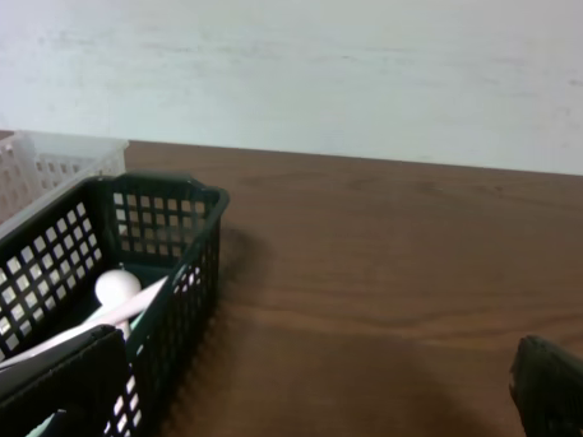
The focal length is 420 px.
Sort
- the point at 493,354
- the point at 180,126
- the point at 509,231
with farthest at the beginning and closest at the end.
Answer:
the point at 180,126 → the point at 509,231 → the point at 493,354

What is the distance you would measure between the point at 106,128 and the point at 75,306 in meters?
0.379

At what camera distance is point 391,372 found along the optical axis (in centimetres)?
29.4

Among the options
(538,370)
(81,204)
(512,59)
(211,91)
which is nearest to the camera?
(538,370)

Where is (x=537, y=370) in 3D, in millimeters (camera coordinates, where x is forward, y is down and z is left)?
(83, 32, -51)

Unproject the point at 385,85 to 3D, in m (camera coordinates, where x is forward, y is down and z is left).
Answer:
(0.533, -0.174, -0.124)

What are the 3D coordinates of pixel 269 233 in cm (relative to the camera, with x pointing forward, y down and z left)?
(44.3, 1.6, 2.2)

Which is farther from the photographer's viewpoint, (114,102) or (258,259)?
(114,102)

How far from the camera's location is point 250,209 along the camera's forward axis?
1.586 ft

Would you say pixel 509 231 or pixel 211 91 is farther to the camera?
pixel 211 91

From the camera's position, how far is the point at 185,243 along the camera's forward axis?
1.201ft

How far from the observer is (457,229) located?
1.476ft

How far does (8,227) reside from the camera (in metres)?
0.282

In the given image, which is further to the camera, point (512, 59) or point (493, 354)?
point (512, 59)

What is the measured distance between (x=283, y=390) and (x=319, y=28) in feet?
1.386

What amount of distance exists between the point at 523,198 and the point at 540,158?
0.088m

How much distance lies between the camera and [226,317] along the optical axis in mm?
340

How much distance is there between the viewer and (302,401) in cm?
27.5

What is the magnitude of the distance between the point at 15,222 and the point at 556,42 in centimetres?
58.0

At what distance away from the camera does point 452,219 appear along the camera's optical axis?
18.32 inches

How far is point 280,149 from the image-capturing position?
1.994 feet

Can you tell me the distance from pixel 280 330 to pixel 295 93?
0.347 metres

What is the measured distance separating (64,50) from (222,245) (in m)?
0.391
